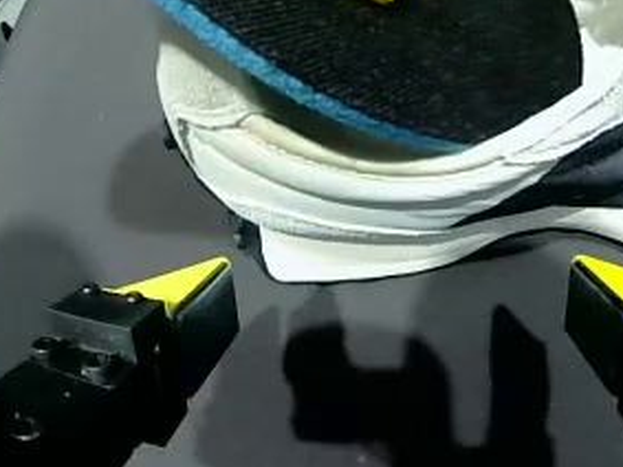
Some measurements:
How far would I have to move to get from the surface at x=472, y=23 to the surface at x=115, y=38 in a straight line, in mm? 236
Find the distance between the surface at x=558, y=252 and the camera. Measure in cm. 17.1
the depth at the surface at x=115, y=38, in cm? 25.3
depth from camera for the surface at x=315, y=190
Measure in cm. 11.3
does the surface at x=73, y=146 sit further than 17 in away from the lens nope
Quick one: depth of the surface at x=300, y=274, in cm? 18.4
